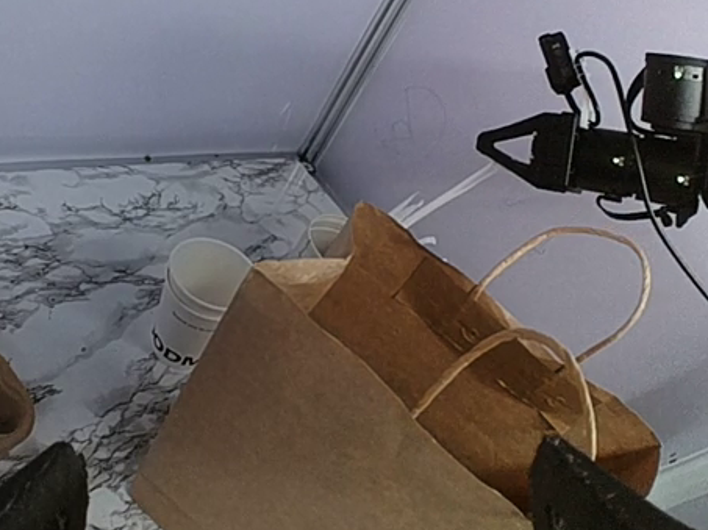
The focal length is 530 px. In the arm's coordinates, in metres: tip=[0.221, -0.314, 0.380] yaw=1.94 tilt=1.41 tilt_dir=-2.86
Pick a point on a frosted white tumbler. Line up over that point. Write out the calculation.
Frosted white tumbler: at (207, 269)
Spot straight below the gripper: below the picture
Error right in the picture ≈ 0.024 m
Error up in the picture ≈ 0.320 m
Picture right, in the arm's axes = (cos(yaw), sin(yaw)) = (cos(1.94), sin(1.94)) = (-0.361, 0.933)
Picture up, in the arm's axes = (-sin(yaw), cos(yaw)) = (-0.933, -0.361)
Move = error right × picture right + error up × picture up = 0.024 × (-0.361, 0.933) + 0.320 × (-0.933, -0.361) = (-0.307, -0.093) m
Target = tip + move = (0.221, -0.314) + (-0.307, -0.093) = (-0.086, -0.407) m
Length of the move = √((-0.307)² + (-0.093)²) = 0.321 m
Lined up before the move (within 0.02 m)? 0.321 ≥ 0.02, so no
